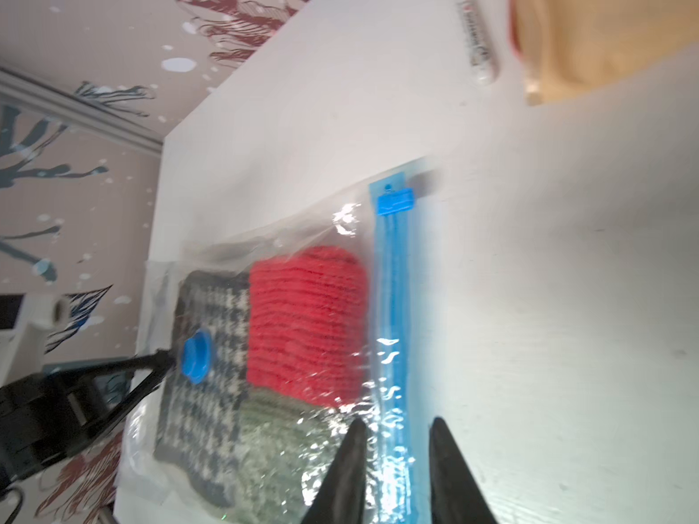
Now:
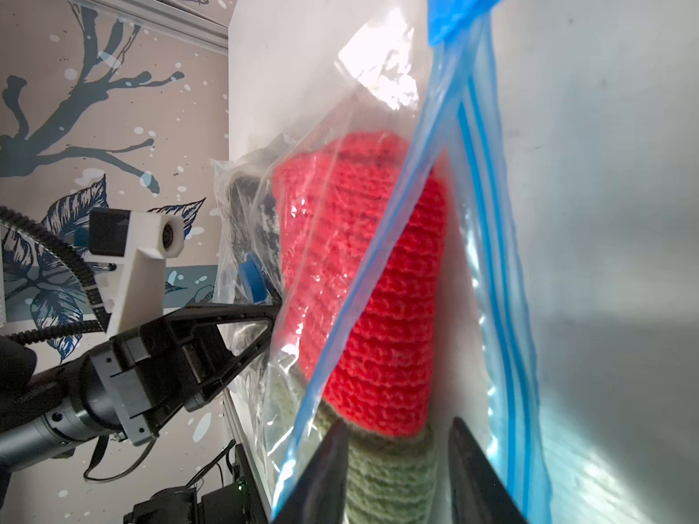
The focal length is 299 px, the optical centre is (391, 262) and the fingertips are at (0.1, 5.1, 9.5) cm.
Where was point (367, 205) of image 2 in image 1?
[336, 294]
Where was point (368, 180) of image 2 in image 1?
[337, 276]
